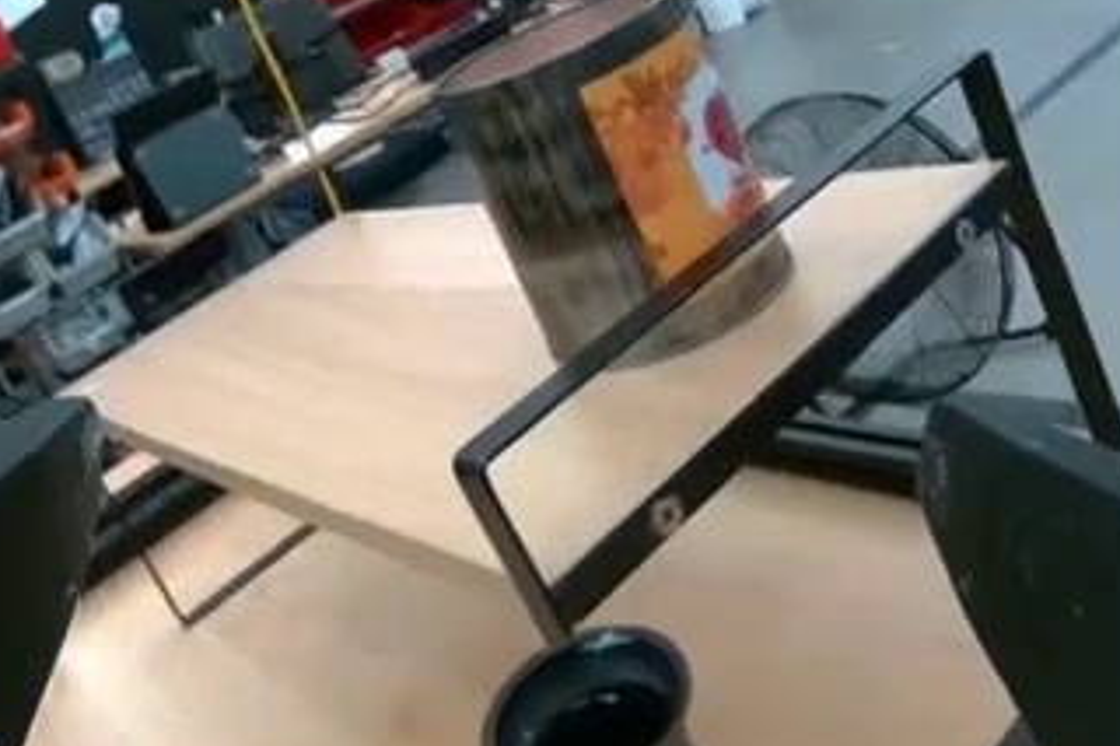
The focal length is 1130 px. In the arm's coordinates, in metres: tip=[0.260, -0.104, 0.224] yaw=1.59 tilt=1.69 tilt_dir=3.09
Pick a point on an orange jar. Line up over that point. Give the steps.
Orange jar: at (617, 173)
Spot straight below the gripper: below the picture
Gap right in the picture ≈ 0.042 m
Gap up in the picture ≈ 0.192 m
Picture right, in the arm's axes = (cos(yaw), sin(yaw)) = (cos(1.59), sin(1.59)) = (-0.019, 1.000)
Picture up, in the arm's axes = (-sin(yaw), cos(yaw)) = (-1.000, -0.019)
Move = gap right × picture right + gap up × picture up = 0.042 × (-0.019, 1.000) + 0.192 × (-1.000, -0.019) = (-0.193, 0.038) m
Goal = tip + move = (0.260, -0.104) + (-0.193, 0.038) = (0.067, -0.066) m
Length of the move = √((-0.193)² + 0.038²) = 0.197 m
Already lined up (within 0.02 m)? 0.197 ≥ 0.02, so no
